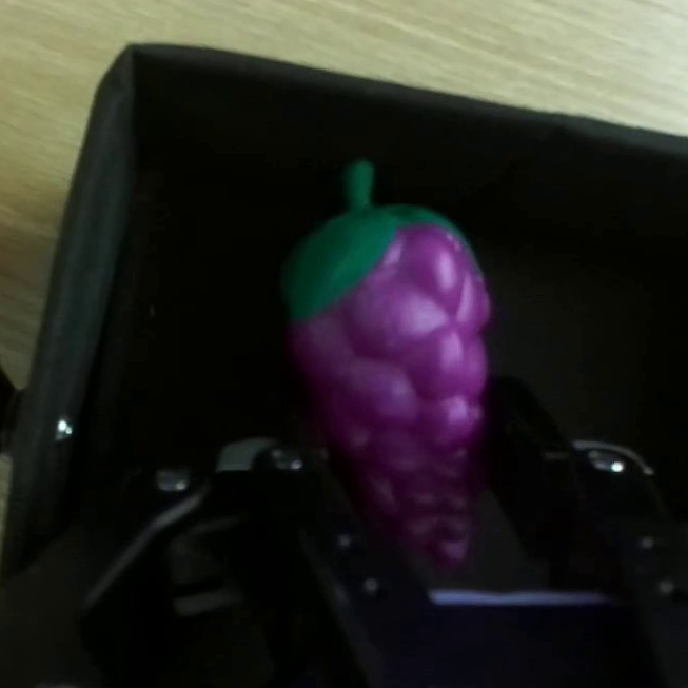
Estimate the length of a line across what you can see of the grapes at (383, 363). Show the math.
Actual span ≈ 3.8 cm
Opposite edges: (295, 361), (487, 367)
Span in pixels = √((487 − 295)² + (367 − 361)²) = 192 px
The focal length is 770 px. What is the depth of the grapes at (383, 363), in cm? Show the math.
Distance from the camera = focal length × actual span ÷ span in pixels = 770 × 3.8 ÷ 192 = 15.2 cm
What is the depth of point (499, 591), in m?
0.19
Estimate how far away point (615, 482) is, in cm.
12.0
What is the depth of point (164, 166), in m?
0.19
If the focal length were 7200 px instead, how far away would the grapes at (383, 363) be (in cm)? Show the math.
Distance from the camera = focal length × actual span ÷ span in pixels = 7200 × 3.8 ÷ 192 = 142.5 cm
